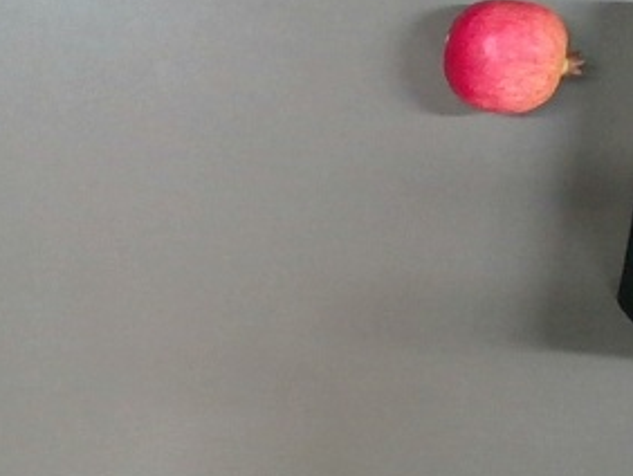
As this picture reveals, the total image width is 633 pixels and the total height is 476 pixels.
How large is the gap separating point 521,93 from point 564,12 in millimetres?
93

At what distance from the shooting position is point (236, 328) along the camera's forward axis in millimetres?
652

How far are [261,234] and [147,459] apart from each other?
200 millimetres

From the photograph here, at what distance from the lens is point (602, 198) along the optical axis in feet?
2.105

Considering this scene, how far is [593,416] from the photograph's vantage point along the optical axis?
0.676 metres

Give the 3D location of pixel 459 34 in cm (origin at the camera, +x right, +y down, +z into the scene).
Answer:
(9.0, -13.0, 55.9)

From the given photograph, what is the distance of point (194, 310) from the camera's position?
2.124 feet

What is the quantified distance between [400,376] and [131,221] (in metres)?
0.232

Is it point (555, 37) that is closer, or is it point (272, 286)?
point (555, 37)

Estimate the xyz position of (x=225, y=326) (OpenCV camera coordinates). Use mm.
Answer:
(-69, 66, 651)

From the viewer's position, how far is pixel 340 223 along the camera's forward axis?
0.637 meters

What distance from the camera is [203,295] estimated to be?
0.645m

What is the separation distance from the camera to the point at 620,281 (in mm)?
655

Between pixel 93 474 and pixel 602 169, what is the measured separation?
447 mm

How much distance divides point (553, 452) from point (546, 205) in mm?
191

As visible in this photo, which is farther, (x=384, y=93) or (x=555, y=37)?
(x=384, y=93)

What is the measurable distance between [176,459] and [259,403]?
80 mm

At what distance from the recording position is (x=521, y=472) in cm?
68.4

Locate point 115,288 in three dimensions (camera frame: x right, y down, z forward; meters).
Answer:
(-0.151, 0.037, 0.642)

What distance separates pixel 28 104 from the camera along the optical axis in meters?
0.610
